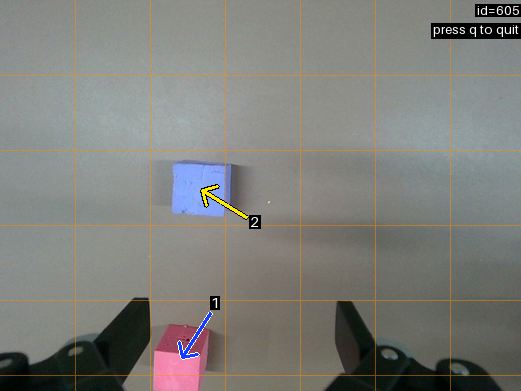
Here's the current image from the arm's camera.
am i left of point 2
No

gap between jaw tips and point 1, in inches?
About 11.4 in

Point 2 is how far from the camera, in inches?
About 14.2 in

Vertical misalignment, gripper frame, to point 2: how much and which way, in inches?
2.2 in up

